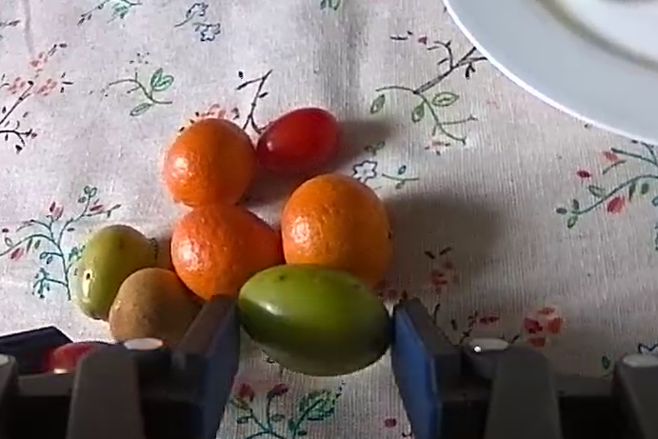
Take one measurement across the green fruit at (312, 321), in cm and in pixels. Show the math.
True size ≈ 2.2 cm
Endpoints: (311, 375), (315, 264)
Size in the image = √((315 - 311)² + (375 - 264)²) = 111 px
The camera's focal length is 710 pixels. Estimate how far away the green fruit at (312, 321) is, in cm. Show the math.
Distance from the camera = focal length × true size / size in the image = 710 × 2.2 / 111 = 14.1 cm
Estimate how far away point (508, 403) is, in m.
0.08
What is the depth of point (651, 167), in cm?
18.7
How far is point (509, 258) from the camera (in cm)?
18.9
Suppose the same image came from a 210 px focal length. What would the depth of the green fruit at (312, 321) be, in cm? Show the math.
Distance from the camera = focal length × true size / size in the image = 210 × 2.2 / 111 = 4.2 cm
